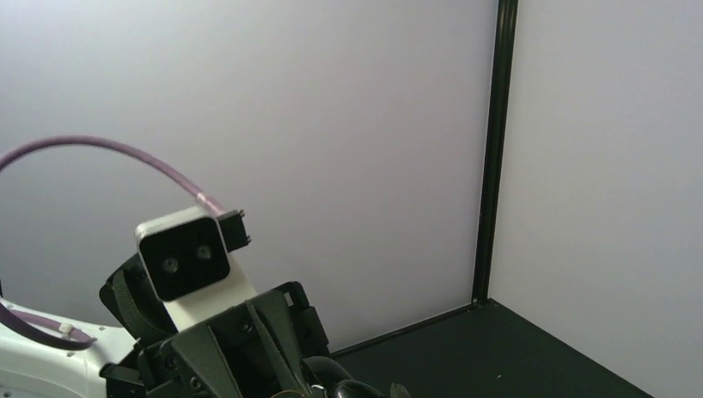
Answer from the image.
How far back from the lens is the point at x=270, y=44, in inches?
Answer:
I'd say 24.1 inches.
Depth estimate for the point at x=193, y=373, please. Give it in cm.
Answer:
Close to 17.9 centimetres.
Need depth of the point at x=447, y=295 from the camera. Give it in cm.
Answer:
I'd estimate 96.1 centimetres.
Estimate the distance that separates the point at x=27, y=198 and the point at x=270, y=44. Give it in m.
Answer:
I get 0.423 metres.
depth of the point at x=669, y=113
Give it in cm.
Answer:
About 57.5 centimetres from the camera.
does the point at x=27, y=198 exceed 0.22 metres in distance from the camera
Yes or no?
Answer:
yes
